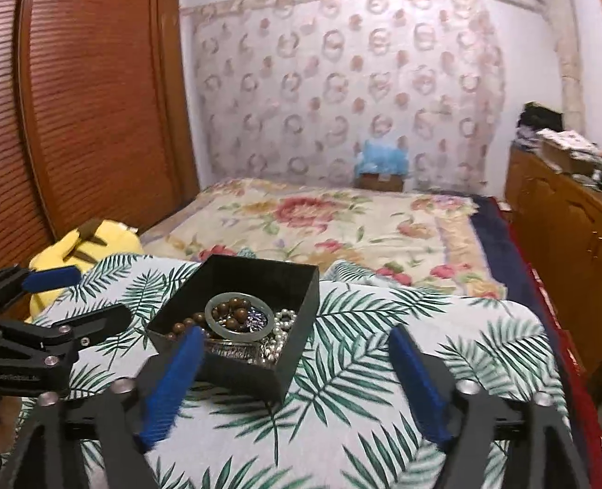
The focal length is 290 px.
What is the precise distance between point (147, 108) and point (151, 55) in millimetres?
273

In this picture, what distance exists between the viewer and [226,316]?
27.1cm

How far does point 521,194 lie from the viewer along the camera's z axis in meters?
1.49

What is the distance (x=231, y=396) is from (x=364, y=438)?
0.391ft

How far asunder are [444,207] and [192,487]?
1.33 m

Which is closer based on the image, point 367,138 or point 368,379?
point 368,379

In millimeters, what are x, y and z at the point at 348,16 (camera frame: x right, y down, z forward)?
(334, -1570, 1490)

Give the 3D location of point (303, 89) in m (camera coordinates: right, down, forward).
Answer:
(0.022, -1.106, 1.838)

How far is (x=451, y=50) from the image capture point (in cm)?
140.8

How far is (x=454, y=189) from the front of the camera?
1.87 m

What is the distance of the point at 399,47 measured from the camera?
1.53 m

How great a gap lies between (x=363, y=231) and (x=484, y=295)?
50.9 cm

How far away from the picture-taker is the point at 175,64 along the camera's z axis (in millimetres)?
1688

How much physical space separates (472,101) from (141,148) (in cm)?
200.7

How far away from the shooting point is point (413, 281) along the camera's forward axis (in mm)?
771

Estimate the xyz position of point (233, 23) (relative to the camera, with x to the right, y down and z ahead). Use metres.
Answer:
(-0.495, -1.674, 1.651)

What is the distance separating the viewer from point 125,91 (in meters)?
0.90

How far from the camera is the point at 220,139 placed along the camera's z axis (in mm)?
2156

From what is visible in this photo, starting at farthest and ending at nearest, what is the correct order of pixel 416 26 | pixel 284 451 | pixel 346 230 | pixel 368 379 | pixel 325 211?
pixel 416 26 → pixel 325 211 → pixel 346 230 → pixel 368 379 → pixel 284 451

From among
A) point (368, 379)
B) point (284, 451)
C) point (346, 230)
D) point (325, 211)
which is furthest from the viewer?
point (325, 211)

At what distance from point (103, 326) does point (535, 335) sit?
1.299 ft

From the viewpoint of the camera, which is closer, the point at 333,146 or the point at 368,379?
the point at 368,379

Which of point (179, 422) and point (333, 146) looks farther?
point (333, 146)
